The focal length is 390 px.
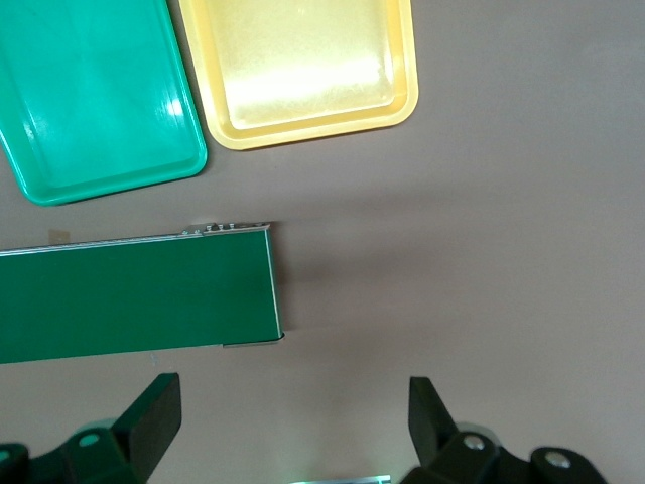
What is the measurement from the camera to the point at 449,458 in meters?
0.10

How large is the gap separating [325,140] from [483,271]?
29.7 cm

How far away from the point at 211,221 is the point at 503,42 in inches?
17.62

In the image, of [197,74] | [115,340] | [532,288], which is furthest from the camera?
[532,288]

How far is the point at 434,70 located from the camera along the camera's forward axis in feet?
1.62

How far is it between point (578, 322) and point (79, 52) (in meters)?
0.79

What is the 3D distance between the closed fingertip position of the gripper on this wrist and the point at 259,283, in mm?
345

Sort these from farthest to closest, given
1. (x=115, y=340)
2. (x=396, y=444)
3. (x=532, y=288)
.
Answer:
1. (x=396, y=444)
2. (x=532, y=288)
3. (x=115, y=340)

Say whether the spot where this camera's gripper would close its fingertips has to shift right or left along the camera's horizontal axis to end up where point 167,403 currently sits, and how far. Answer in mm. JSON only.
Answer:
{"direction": "left", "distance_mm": 45}

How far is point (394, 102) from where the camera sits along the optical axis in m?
0.50

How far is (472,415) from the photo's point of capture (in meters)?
0.64

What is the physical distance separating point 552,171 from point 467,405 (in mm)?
386

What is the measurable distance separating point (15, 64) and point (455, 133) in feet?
1.87

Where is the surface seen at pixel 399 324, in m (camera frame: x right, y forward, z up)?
(0.113, 0.591, -0.122)

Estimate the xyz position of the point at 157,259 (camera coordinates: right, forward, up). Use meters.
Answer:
(-0.209, 0.485, -0.020)

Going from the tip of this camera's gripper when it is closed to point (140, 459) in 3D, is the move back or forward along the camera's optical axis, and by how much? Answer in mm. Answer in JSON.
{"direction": "back", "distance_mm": 47}

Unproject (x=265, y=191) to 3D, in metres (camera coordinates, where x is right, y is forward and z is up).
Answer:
(-0.082, 0.535, 0.072)

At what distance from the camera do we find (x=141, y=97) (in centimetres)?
50.0

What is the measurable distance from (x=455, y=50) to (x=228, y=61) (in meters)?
0.29

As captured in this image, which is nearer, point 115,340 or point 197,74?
point 197,74

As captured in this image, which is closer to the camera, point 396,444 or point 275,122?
point 275,122

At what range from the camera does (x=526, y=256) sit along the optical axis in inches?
22.22

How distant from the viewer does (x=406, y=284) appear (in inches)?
22.61

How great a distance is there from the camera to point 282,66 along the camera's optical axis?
49.1 cm

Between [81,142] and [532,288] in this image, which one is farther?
[532,288]

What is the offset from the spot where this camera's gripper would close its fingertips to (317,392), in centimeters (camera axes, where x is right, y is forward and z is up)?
(-0.1, 45.9, -17.9)

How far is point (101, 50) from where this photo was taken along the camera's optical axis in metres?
0.48
